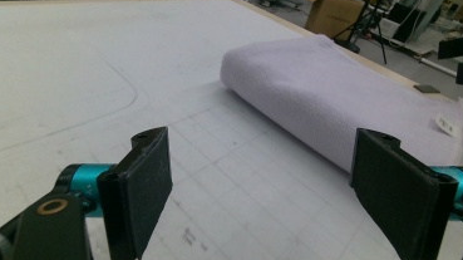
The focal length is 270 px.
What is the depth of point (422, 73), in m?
2.485
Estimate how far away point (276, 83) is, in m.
0.220
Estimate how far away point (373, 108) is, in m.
0.223
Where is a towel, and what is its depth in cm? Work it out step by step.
Position in the image: (338, 107)
Opposite edges: (225, 54), (460, 159)
Size in pixels = √((460 − 225)² + (159 − 54)²) = 257 px
Actual size ≈ 19.4 cm
Distance = focal length × actual size / size in pixels = 270 × 19.4 / 257 = 20.4 cm
